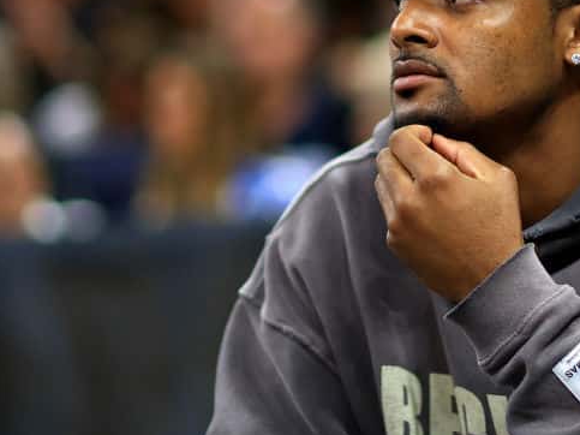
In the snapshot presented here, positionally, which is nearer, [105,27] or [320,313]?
[320,313]

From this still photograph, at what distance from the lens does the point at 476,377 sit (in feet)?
17.9

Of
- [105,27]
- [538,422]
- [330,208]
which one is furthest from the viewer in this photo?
[105,27]

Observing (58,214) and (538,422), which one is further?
(58,214)

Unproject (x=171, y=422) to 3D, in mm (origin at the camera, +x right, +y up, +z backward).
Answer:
(-361, -622, -11328)

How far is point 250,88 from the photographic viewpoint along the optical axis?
1310cm

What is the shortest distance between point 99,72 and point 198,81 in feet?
7.62

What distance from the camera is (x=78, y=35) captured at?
59.1ft

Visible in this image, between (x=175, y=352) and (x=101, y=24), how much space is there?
6.35 metres

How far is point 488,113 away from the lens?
5434 millimetres

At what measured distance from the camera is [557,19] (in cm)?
545

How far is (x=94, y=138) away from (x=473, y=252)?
9.53 m

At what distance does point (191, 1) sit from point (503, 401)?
11899mm

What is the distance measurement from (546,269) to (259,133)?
752cm

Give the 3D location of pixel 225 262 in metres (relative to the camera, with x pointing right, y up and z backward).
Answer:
(-0.20, -0.14, -11.23)

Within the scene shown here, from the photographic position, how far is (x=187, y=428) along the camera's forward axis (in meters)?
11.3

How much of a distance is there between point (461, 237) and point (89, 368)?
6377mm

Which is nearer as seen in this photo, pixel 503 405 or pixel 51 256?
pixel 503 405

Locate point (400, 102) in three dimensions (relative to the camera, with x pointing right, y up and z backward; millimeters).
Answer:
(161, 167, -5420)

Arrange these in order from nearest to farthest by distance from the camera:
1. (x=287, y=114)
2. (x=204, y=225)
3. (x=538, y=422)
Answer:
(x=538, y=422)
(x=204, y=225)
(x=287, y=114)

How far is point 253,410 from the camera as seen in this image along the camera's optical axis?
560 centimetres

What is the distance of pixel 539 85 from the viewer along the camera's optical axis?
5479 mm

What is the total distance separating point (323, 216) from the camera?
19.0 feet
